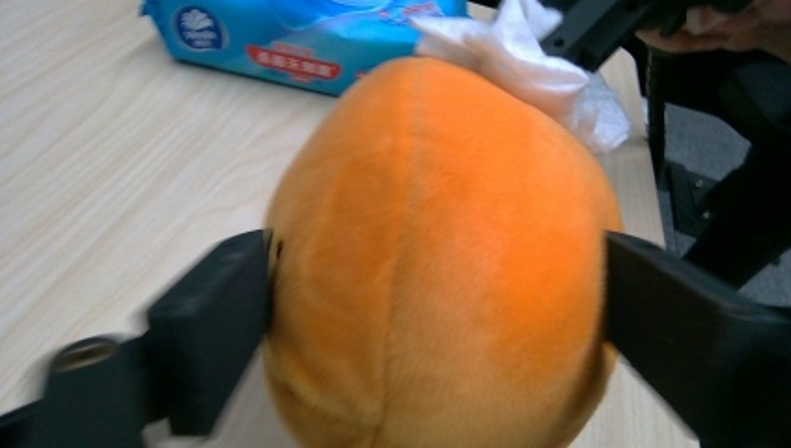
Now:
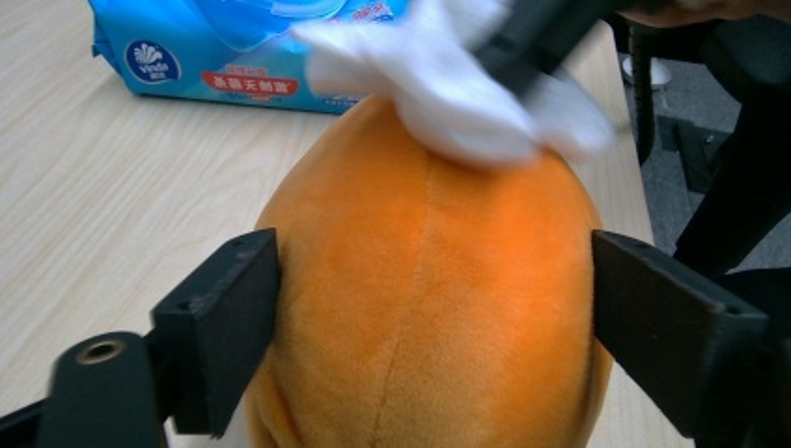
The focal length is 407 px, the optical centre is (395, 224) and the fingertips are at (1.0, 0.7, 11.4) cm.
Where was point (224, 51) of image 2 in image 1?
[275, 27]
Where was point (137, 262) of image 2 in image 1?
[168, 220]
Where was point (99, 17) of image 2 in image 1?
out of view
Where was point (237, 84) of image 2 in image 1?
[280, 62]
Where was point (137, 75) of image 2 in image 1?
[181, 40]
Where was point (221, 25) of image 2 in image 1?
[275, 1]
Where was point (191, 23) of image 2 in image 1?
out of view
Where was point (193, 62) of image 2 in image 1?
[240, 34]
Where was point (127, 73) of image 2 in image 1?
[172, 37]
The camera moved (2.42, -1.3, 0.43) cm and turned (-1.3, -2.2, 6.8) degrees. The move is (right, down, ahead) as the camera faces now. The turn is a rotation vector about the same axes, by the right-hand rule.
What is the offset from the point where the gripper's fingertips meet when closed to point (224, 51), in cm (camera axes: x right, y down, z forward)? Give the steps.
Match in image 1: (275, 27)
Lens distortion: small
With the camera's turn undone = (275, 27) rotated by (1.3, 2.2, -6.8) degrees = (268, 33)
Parallax in x = 268 - 224 = 44 px
Pixels from centre = 268 - 395 = -127 px
Depth = (focal length · move right - pixels from centre · move ahead) / parallax = (407 · 2.42 - (-127) · 0.43) / 44 = (984.94 - (-54.61)) / 44 = 1039.55 / 44 = 23.6 cm
Right of the camera = (x - centre x) · depth / focal length = (224 - 395) · 23.6 / 407 = -9.9 cm
Down from the camera = (y - centre y) · depth / focal length = (51 - 224) · 23.6 / 407 = -10.0 cm
Offset = (right, down, depth) - fingertips = (-9.9, -10.0, 23.6) - (1.0, 0.7, 11.4) = (-10.9, -10.7, 12.2) cm
Would closing now pinch that exact spot? no
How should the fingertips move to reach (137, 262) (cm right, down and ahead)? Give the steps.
Match in image 1: (168, 220)
Lens distortion: small
With the camera's turn undone = (168, 220) rotated by (1.3, 2.2, -6.8) degrees = (189, 236)
Parallax in x = 189 - 137 = 52 px
Pixels from centre = 189 - 395 = -206 px
Depth = (focal length · move right - pixels from centre · move ahead) / parallax = (407 · 2.42 - (-206) · 0.43) / 52 = (984.94 - (-88.58)) / 52 = 1073.52 / 52 = 20.6 cm
Right of the camera = (x - centre x) · depth / focal length = (137 - 395) · 20.6 / 407 = -13.1 cm
Down from the camera = (y - centre y) · depth / focal length = (262 - 224) · 20.6 / 407 = 1.9 cm
Offset = (right, down, depth) - fingertips = (-13.1, 1.9, 20.6) - (1.0, 0.7, 11.4) = (-14.1, 1.2, 9.2) cm
Would closing now pinch that exact spot? no
